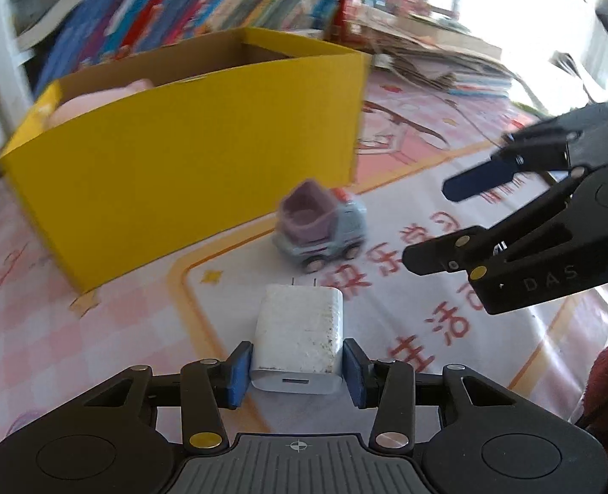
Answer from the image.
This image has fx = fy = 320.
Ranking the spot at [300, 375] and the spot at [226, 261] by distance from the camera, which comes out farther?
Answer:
spot at [226, 261]
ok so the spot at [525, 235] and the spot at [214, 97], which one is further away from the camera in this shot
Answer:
spot at [214, 97]
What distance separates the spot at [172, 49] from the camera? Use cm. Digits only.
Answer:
28.0
